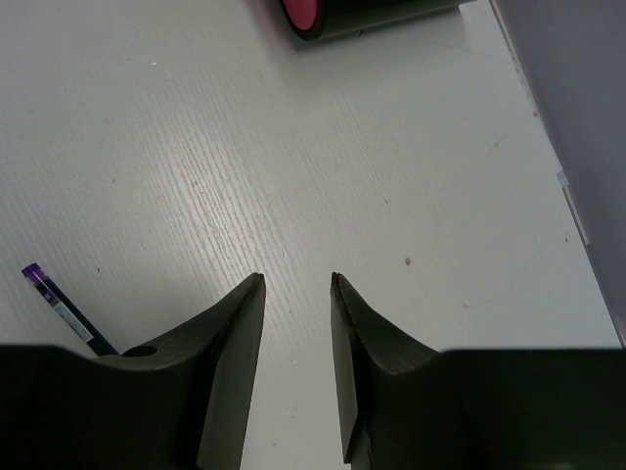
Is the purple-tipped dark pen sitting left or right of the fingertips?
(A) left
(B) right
A

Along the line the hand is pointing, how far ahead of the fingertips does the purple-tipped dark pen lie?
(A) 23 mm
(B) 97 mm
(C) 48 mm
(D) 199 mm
C

